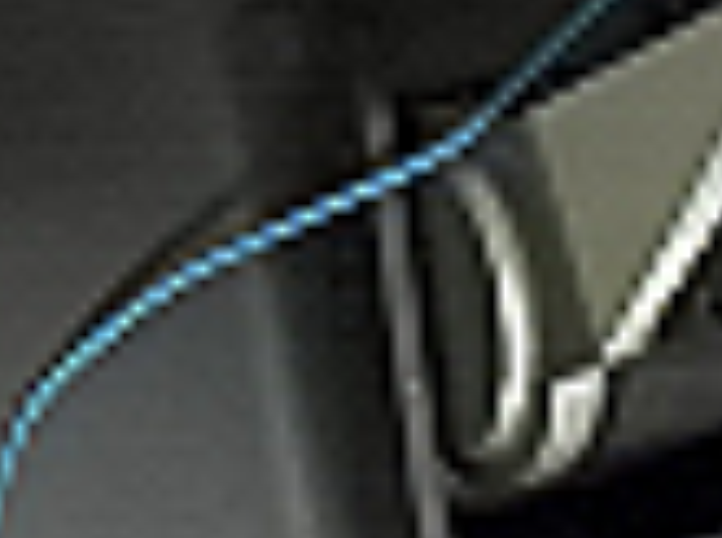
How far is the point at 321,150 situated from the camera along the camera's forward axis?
404mm

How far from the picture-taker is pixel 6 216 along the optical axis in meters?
0.38

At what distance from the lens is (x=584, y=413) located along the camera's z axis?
36.6 centimetres

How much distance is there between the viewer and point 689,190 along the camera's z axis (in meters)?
0.34

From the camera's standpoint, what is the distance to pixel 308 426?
1.322ft

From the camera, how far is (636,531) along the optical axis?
45.2 cm

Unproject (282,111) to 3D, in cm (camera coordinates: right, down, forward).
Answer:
(-2.7, -5.4, 40.6)

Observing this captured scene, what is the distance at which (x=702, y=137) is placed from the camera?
1.088 ft

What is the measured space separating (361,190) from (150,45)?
8.9cm

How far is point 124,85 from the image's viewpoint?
0.40m

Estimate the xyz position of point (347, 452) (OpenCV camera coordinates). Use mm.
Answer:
(-4, 60, 402)

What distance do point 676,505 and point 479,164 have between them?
6.95 inches

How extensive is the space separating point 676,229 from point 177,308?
0.16 m

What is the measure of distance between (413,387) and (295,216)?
0.07 meters

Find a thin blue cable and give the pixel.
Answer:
(334,203)
